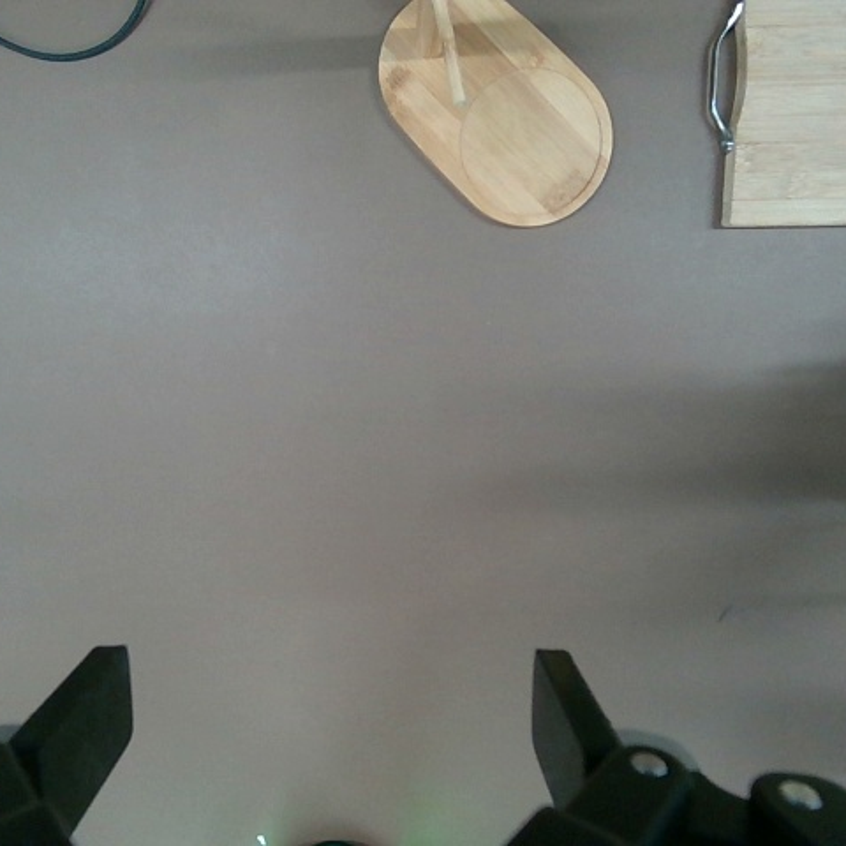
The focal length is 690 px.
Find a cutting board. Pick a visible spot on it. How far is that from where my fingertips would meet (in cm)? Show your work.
Where the fingertips would meet: pixel (331, 688), depth ≈ 16.4 cm
Cutting board: pixel (522, 148), depth ≈ 57.7 cm
Forward = object depth − fingertip depth = 57.7 − 16.4 = 41.3 cm
Right of the fingertips ≈ 13.6 cm
Down from the fingertips ≈ -30.1 cm
Total distance = √(forward² + right² + down²) = √(41.3² + 13.6² + (-30.1)²) = 52.9 cm
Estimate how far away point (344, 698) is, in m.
0.67
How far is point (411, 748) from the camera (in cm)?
68.0
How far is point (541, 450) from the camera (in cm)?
62.7
